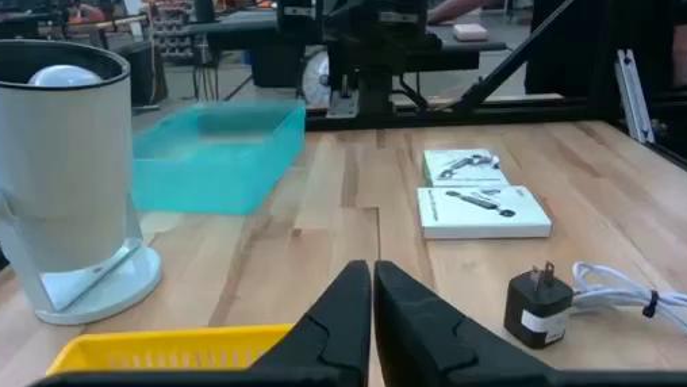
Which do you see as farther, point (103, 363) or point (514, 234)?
point (514, 234)

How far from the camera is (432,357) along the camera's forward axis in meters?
0.062

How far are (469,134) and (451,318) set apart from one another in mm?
454

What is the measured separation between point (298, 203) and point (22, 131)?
0.213 meters

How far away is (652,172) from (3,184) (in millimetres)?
516

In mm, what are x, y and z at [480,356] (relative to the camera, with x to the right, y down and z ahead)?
(19, 23, 61)

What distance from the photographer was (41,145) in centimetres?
27.5

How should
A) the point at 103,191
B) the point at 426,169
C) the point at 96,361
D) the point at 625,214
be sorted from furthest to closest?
the point at 426,169, the point at 625,214, the point at 103,191, the point at 96,361

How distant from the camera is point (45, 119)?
27.0 centimetres

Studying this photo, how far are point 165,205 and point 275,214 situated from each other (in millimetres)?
112

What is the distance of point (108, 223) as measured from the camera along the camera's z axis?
1.024 ft

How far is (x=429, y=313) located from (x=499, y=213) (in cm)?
29.9

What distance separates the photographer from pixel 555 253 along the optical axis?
0.318 meters

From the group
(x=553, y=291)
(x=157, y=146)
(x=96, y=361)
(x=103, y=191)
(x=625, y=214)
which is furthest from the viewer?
(x=157, y=146)

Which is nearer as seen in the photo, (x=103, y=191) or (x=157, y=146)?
(x=103, y=191)

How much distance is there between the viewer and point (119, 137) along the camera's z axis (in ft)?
0.990

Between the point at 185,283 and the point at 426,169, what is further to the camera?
the point at 426,169

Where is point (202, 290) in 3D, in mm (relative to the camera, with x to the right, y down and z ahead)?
(-101, 69, 309)

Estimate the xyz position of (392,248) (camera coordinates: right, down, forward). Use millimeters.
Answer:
(38, 42, 336)

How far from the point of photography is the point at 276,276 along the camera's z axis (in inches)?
12.47

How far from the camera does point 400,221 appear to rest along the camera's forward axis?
36.6cm

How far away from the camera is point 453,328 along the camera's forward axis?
70mm

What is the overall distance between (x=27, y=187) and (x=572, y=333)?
0.350 meters
